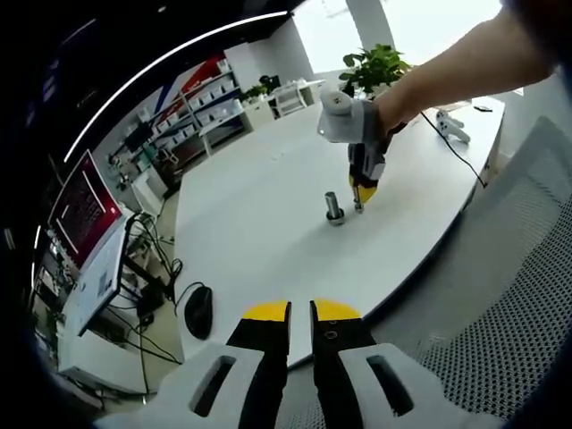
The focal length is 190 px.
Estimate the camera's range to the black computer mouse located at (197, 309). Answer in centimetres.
About 29.4 centimetres from the camera.
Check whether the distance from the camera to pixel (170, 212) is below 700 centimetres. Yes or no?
Yes.
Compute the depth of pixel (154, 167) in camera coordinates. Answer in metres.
Looks like 2.976 metres.
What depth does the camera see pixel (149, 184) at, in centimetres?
It's about 288.8 centimetres away.
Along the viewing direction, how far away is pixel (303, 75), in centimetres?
Maybe 366.8 centimetres.
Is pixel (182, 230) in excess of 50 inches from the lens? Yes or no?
No.
